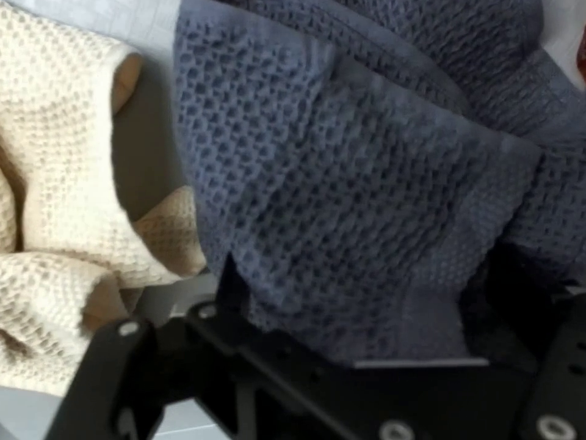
What's the straight distance from the spot at pixel (83, 327) over to the spot at pixel (492, 187)?
Options: 4 centimetres | 2 centimetres | 15 centimetres | 8 centimetres
15 centimetres
Who's farther from the camera here, the spot at pixel (83, 327) or the spot at pixel (208, 285)?
Options: the spot at pixel (83, 327) | the spot at pixel (208, 285)
the spot at pixel (208, 285)
Is it the case that the spot at pixel (426, 30) is closer to the camera than the spot at pixel (22, 131)?
Options: No | Yes
Yes
The spot at pixel (0, 257) — depth?
Options: 9 centimetres | 18 centimetres
18 centimetres
I need to know: is the spot at pixel (492, 187) over 17 centimetres from the camera?
Options: No | Yes
No
I want to know how far the spot at pixel (22, 395) is from the camera.
Options: 28 centimetres | 52 centimetres
28 centimetres
